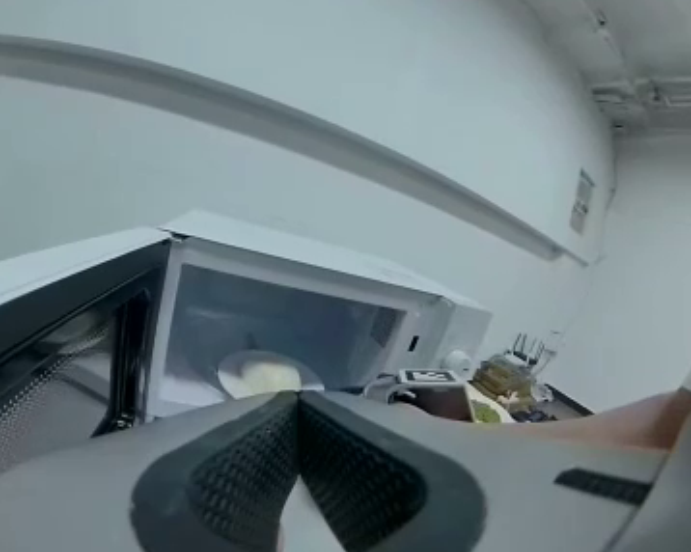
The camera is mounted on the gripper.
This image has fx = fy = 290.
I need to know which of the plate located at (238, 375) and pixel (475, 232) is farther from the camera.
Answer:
Pixel (475, 232).
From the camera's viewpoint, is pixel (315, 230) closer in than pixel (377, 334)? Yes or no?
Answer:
No.
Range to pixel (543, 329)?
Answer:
2.78m.
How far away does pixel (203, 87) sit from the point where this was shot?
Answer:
1.00m.
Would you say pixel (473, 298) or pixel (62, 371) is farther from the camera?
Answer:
Pixel (473, 298).
